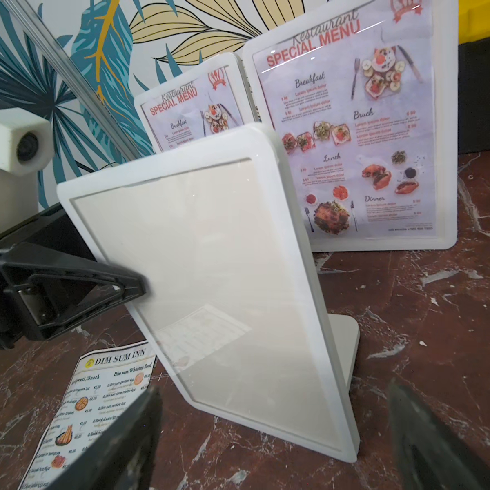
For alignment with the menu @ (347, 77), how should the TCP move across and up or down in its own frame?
right 6.0 cm, up 10.0 cm
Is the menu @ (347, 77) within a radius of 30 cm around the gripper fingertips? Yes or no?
yes
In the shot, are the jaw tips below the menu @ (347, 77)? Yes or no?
yes
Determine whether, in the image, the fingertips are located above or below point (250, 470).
above
